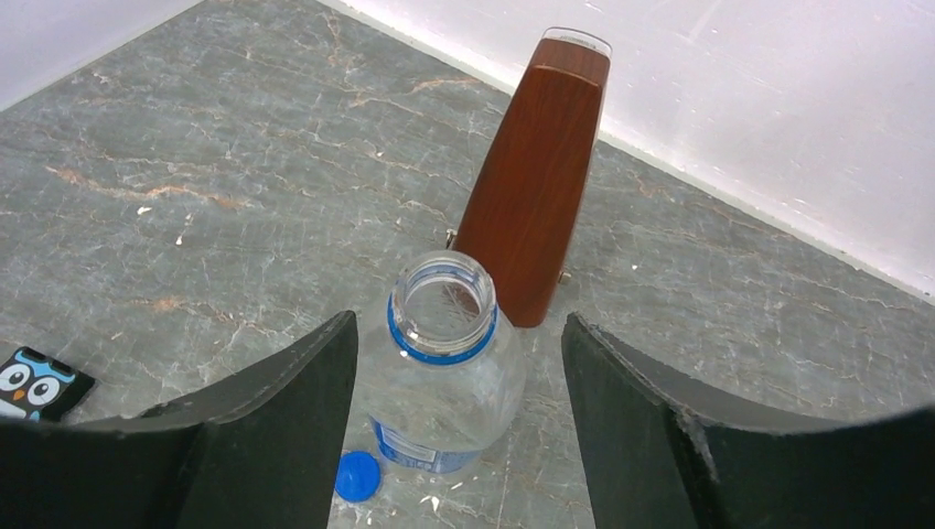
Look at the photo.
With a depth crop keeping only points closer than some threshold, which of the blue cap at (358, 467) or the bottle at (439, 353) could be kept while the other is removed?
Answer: the bottle
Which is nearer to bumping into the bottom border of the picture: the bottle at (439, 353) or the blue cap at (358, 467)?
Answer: the blue cap
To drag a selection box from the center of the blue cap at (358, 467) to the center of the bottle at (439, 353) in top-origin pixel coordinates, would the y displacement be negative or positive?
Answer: negative
